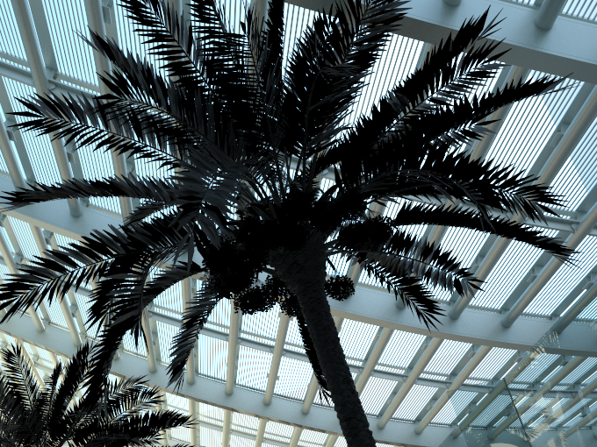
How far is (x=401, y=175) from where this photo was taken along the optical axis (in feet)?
21.7

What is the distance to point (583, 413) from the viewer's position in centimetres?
499

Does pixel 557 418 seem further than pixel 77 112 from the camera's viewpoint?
No

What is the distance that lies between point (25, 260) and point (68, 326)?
6.39ft

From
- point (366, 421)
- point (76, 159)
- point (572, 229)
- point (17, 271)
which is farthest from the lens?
point (17, 271)

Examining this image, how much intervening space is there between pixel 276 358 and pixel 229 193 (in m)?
11.0

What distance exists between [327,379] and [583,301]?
2427mm

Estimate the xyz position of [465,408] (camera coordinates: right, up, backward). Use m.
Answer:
(1.32, -1.43, -5.85)

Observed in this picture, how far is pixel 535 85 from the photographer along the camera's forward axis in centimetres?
616

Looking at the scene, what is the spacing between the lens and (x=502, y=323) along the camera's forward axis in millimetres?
13278

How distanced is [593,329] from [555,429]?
39.2 inches

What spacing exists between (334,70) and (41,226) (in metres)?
9.55

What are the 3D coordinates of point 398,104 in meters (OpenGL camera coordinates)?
(0.83, 0.95, -6.66)

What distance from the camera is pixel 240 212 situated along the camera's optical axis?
9302mm

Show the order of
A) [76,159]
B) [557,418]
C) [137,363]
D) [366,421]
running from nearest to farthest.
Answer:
[557,418], [366,421], [76,159], [137,363]

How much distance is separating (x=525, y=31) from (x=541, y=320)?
21.9 feet

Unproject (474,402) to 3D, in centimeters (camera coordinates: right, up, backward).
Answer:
(140, -139, -589)

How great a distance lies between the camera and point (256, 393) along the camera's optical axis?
1844 centimetres

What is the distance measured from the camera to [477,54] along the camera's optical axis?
7.31 meters

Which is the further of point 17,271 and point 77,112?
point 17,271

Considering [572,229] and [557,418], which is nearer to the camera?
[557,418]

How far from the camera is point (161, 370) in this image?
1851cm

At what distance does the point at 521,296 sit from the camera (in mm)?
12536
